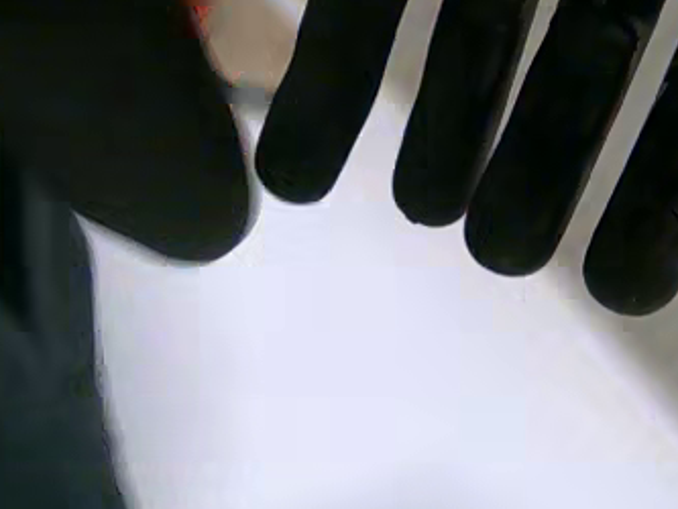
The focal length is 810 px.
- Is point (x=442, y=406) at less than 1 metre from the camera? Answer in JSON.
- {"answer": true}
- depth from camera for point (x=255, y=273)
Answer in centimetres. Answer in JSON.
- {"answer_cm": 51}
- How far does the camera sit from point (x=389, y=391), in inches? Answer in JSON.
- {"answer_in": 19}
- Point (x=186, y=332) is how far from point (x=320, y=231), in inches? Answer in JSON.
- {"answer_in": 7}
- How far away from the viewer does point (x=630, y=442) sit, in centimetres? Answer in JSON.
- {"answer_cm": 58}
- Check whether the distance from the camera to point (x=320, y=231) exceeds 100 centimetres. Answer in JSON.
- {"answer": false}
